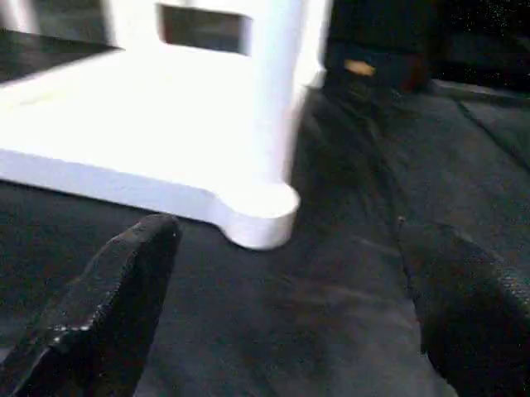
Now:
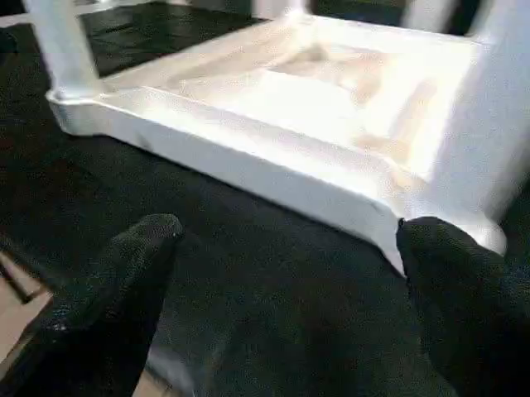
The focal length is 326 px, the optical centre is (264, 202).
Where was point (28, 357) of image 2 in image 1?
on the gripper
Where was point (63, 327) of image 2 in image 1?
on the gripper
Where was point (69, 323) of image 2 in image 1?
on the gripper
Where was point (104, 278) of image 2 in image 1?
on the gripper
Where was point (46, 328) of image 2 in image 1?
on the gripper
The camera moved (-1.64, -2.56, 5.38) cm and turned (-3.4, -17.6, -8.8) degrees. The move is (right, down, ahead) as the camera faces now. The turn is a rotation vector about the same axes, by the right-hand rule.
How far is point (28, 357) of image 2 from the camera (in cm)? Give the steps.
Match in image 1: it moves with the camera, so can't triangulate
Estimated depth ≈ 5.5 cm
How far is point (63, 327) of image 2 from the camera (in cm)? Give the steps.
Match in image 1: it moves with the camera, so can't triangulate
Estimated depth ≈ 6.0 cm
